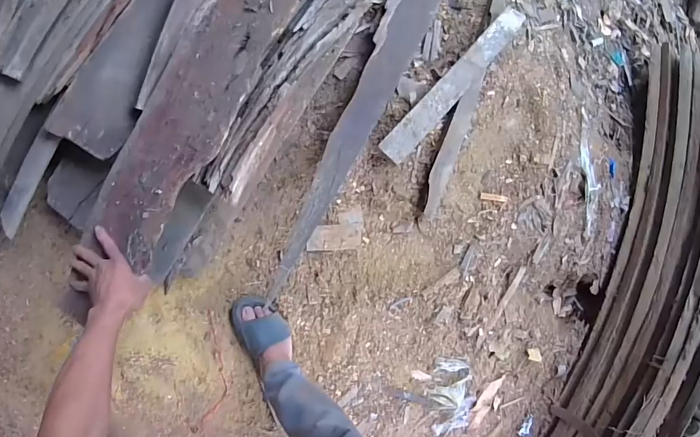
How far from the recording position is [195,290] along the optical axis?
836 millimetres

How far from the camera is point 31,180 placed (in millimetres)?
556

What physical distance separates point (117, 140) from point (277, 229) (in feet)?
1.35

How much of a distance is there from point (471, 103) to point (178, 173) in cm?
73.4

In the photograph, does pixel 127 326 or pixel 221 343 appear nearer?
pixel 127 326

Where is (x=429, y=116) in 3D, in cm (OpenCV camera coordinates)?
(19.2, -23.8, 93.0)

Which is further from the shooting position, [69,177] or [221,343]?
[221,343]

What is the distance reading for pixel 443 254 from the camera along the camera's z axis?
1.06 m

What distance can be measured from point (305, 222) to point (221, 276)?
23.6cm

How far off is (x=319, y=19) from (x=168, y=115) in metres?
0.33

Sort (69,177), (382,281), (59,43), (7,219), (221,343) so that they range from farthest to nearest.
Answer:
(382,281) > (221,343) > (69,177) > (7,219) > (59,43)

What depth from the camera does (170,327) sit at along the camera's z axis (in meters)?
0.83

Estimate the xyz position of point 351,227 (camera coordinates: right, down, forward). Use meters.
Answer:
(0.004, 0.022, 0.945)

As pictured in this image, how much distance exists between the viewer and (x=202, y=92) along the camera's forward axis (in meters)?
0.59

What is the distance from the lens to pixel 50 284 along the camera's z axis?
0.71 m

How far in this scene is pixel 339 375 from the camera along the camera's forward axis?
0.98 meters

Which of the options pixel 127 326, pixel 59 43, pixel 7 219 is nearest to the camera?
pixel 59 43

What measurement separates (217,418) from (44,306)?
0.51 metres

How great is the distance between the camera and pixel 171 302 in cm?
82.0

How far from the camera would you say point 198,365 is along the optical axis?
87.3 cm

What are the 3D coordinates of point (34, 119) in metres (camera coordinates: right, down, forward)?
(-0.575, -0.196, 0.576)

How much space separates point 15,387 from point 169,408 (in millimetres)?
410

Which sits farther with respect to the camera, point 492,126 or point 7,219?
point 492,126
